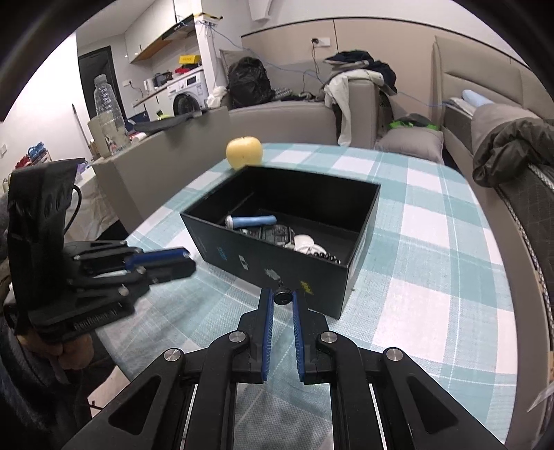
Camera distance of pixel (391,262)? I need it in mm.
212 millimeters.
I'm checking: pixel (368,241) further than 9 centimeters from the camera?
Yes.
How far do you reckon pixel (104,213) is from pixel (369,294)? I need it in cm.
90.8 centimeters.
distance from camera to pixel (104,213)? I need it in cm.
61.4 centimeters.
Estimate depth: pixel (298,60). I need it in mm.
1372 millimeters.
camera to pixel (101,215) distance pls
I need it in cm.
60.3 centimeters.
